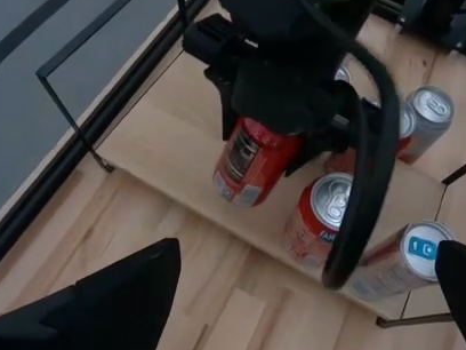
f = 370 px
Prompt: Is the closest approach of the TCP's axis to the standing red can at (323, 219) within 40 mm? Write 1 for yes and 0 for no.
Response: 0

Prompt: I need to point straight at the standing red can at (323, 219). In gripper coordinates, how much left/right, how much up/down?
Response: Aligning the claw with the standing red can at (323, 219) in the gripper's own frame takes 27 mm right and 71 mm down.

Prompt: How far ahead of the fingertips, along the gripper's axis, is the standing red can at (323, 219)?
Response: The forward distance from the fingertips along the approach axis to the standing red can at (323, 219) is 190 mm.

